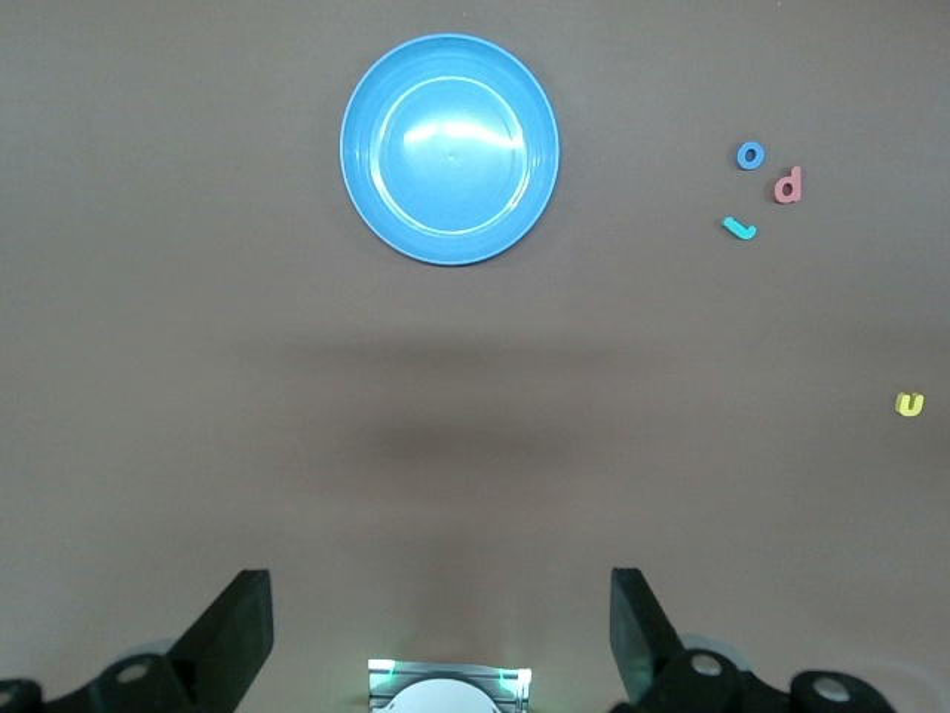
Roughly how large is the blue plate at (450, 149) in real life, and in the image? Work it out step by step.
True size ≈ 19.8 cm
Opposite edges: (449, 34), (449, 263)
Size in pixels = 263 - 34 = 229 px
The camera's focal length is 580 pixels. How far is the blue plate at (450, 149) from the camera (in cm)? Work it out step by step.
Distance from the camera = focal length × true size / size in pixels = 580 × 19.8 / 229 = 50.1 cm
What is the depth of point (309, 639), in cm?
67.4
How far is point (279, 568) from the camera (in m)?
0.649
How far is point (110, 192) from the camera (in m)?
0.545
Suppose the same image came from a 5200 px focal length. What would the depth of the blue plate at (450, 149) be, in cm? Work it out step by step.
Distance from the camera = focal length × true size / size in pixels = 5200 × 19.8 / 229 = 449.6 cm
